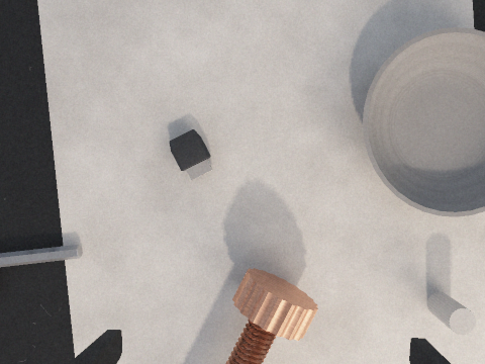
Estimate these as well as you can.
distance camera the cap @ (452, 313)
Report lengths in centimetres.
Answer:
23.5
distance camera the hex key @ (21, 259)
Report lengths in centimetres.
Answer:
26.7
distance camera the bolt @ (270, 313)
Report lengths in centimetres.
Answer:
22.3
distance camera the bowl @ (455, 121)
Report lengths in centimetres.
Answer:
25.7
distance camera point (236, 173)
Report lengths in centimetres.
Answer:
26.8
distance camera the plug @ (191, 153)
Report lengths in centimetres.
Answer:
25.9
